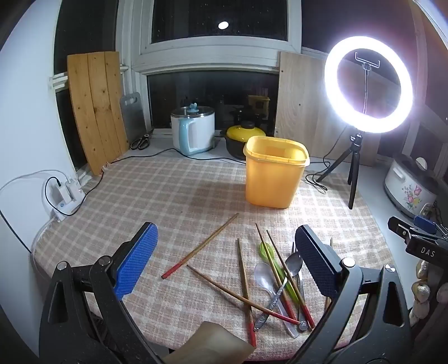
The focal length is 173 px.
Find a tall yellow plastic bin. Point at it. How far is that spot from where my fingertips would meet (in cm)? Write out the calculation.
Where the fingertips would meet: pixel (224, 222), depth ≈ 13.1 cm
Tall yellow plastic bin: pixel (276, 174), depth ≈ 34.4 cm
Ahead = object depth − fingertip depth = 34.4 − 13.1 = 21.3 cm
Right of the fingertips ≈ 10.7 cm
Down from the fingertips ≈ -4.0 cm
Straight-line distance = √(ahead² + right² + down²) = √(21.3² + 10.7² + (-4.0)²) = 24.2 cm
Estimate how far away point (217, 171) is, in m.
0.536
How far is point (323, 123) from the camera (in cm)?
58.4
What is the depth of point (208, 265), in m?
0.281
